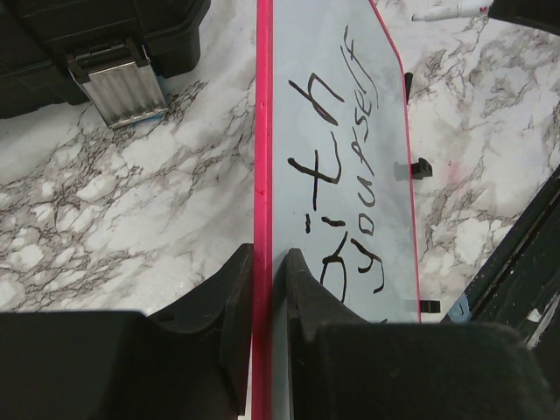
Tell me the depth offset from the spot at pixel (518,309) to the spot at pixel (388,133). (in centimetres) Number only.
-8.0
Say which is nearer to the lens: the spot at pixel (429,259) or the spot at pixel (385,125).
spot at pixel (385,125)
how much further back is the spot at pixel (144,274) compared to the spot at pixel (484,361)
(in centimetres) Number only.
31.1
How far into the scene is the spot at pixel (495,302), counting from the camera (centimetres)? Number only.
39.0
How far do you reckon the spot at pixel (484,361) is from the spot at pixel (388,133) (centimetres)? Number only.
30.4
